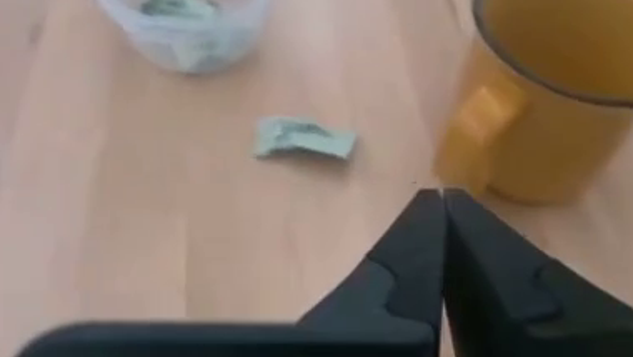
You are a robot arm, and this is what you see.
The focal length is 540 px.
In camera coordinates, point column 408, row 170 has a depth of 31 centimeters.
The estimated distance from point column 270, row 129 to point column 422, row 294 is 26 centimeters.
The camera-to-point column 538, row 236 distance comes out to 29 centimeters.
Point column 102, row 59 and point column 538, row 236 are 28 centimeters apart.
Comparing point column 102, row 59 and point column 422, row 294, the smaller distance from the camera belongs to point column 422, row 294.
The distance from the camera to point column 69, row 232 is 28 centimeters.
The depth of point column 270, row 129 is 32 centimeters.
